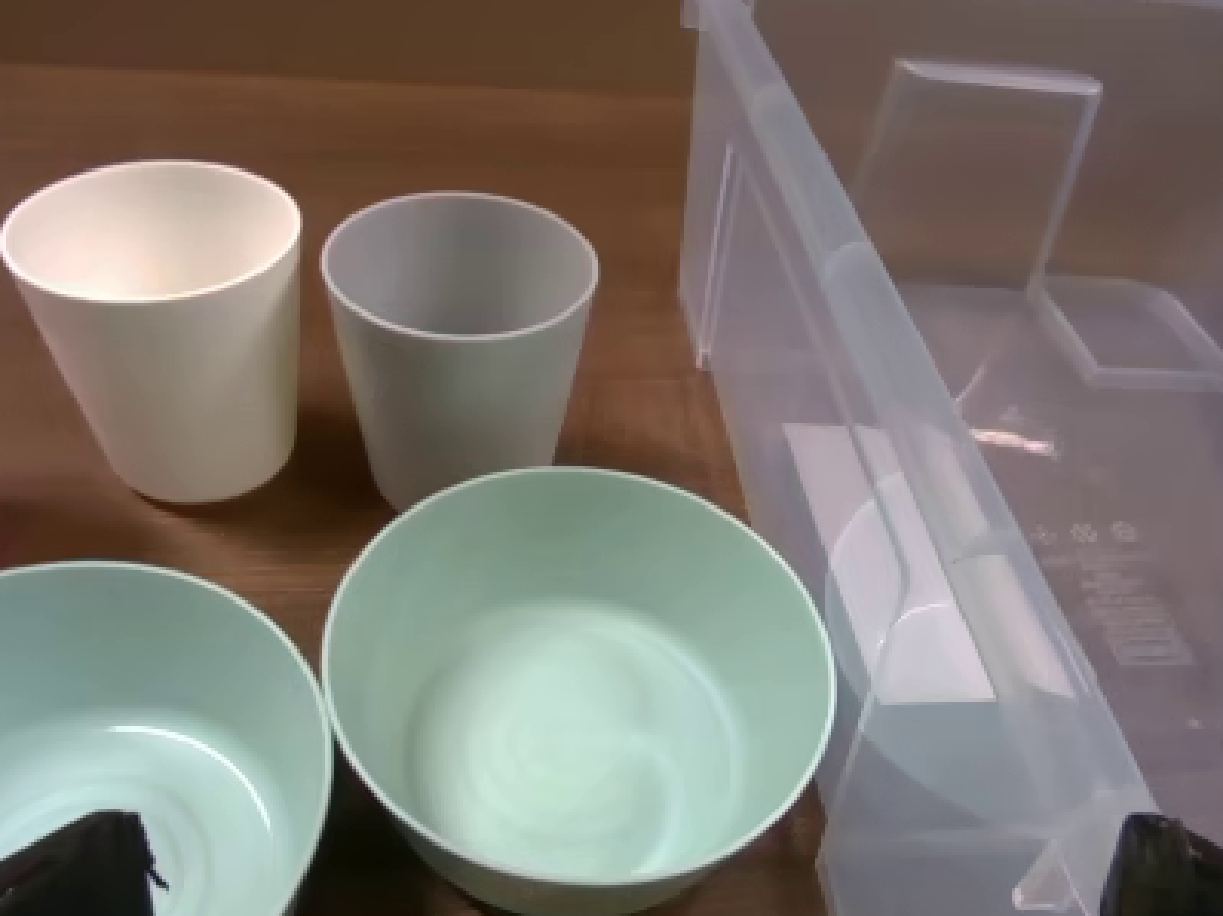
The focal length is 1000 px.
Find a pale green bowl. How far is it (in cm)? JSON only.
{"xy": [580, 675], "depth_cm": 28.1}
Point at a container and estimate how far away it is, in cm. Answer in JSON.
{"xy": [1071, 182], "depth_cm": 43.1}
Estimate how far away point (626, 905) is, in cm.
20.6
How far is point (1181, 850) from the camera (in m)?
0.08
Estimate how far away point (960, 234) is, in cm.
44.2
